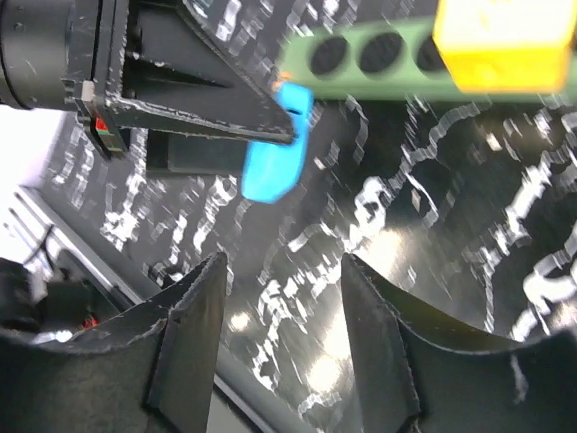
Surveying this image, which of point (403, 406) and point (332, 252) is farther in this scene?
point (332, 252)

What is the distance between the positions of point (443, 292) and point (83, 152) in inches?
20.67

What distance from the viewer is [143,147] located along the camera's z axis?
488mm

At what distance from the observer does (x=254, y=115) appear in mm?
189

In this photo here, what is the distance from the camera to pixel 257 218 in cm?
37.5

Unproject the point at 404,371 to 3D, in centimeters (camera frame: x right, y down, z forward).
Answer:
(2.1, 2.8, 7.0)

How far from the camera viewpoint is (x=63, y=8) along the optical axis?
0.185 meters

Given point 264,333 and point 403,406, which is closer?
point 403,406

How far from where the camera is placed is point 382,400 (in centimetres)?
8.6

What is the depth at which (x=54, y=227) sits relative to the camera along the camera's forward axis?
57.6cm

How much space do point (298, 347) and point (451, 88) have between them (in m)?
0.234

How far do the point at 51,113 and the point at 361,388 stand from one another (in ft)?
2.329

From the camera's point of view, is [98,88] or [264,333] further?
[264,333]

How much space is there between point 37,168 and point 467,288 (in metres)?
0.707

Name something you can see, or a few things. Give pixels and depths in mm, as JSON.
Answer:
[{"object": "green power strip", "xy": [355, 60], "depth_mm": 303}]

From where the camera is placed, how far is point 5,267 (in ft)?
1.346

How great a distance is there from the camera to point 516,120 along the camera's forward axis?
26.3 centimetres

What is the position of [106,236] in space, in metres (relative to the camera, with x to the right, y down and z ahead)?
(-0.238, 0.026, 0.508)
